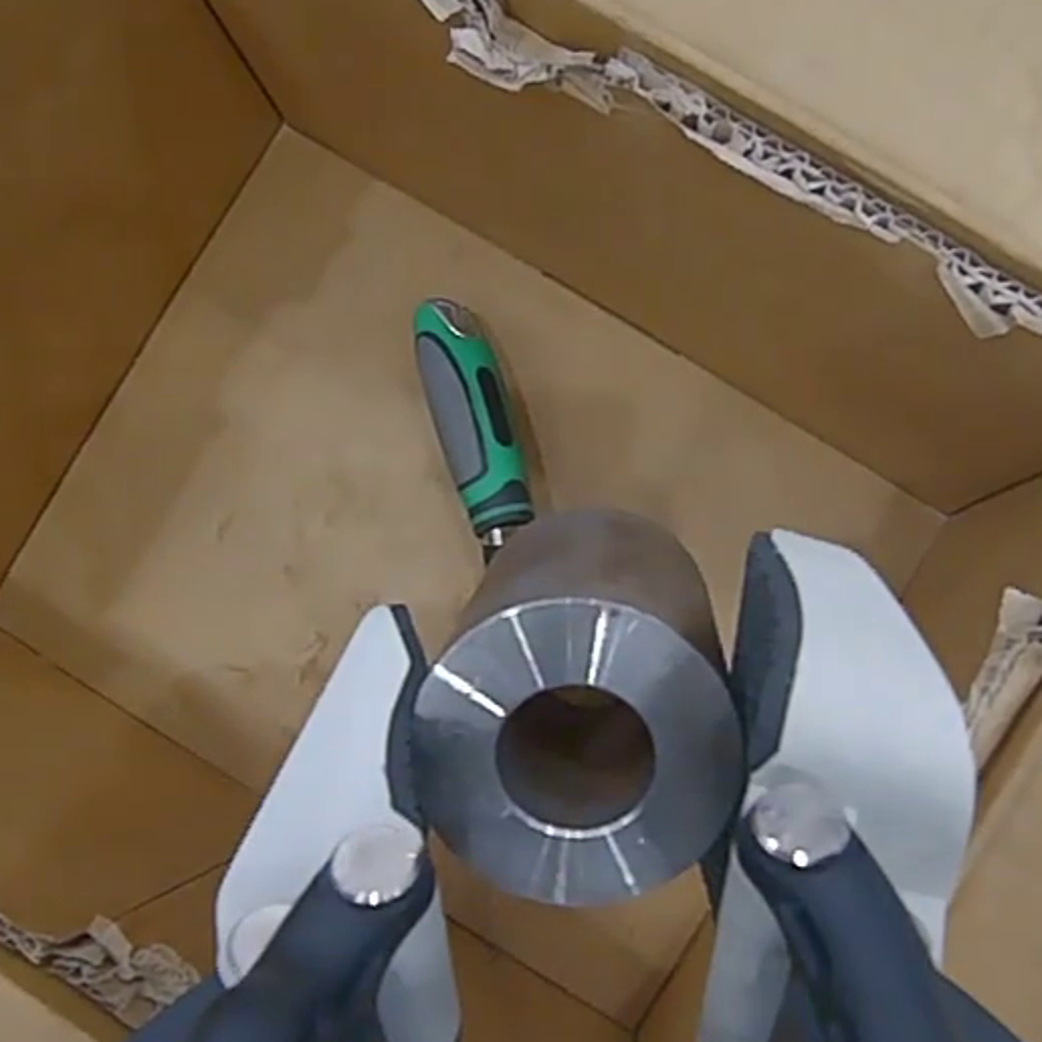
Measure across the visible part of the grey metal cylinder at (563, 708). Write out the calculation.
Actual size ~ 3.5 cm
Edges: (416, 723), (730, 693)
Apparent size = sqrt((730 - 416)**2 + (723 - 693)**2) = 315 px
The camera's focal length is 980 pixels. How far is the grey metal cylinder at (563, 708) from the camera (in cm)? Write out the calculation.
Depth = focal length * actual size / apparent size = 980 * 3.5 / 315 = 10.9 cm
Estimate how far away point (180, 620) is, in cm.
35.8
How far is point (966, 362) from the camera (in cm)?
23.1
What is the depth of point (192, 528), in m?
0.360
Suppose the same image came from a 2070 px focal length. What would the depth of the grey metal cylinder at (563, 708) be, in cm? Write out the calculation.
Depth = focal length * actual size / apparent size = 2070 * 3.5 / 315 = 23.0 cm
